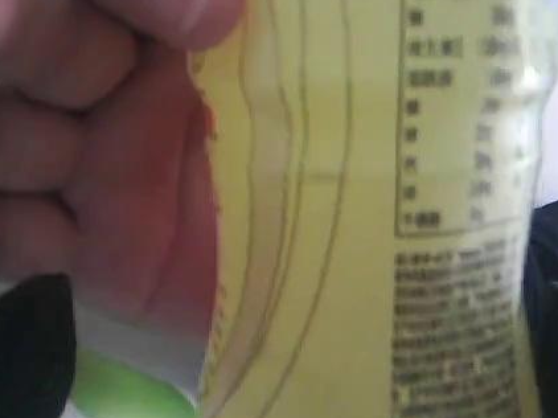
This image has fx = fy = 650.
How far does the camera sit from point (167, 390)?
16.8 cm.
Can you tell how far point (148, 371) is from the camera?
17.0 cm.
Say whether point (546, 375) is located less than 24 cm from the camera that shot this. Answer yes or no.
Yes.
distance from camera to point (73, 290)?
12.1 cm.
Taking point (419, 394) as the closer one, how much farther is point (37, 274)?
2.7 cm.
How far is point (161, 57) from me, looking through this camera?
10.6 cm.
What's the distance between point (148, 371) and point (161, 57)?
9.2 cm.
